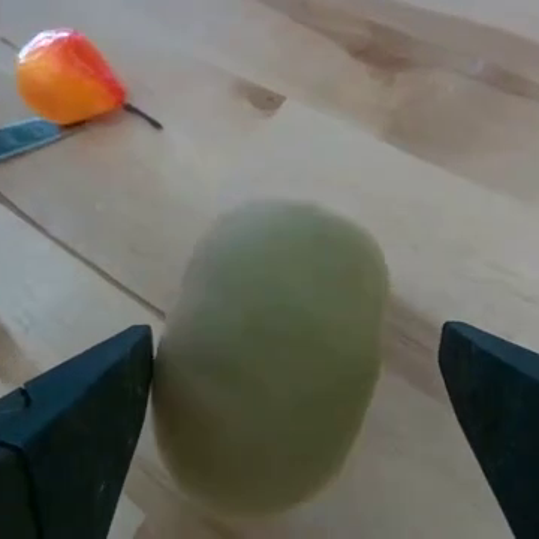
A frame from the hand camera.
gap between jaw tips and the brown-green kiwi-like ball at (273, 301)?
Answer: Approximately 1.9 cm.
